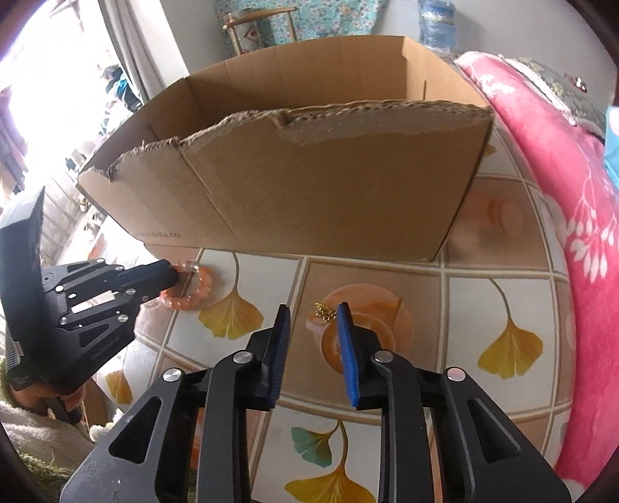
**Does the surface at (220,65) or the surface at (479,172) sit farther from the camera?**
surface at (220,65)

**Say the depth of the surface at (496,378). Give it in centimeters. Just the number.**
10.0

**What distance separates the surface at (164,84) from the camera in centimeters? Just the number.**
105.6

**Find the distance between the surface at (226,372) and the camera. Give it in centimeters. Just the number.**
6.7

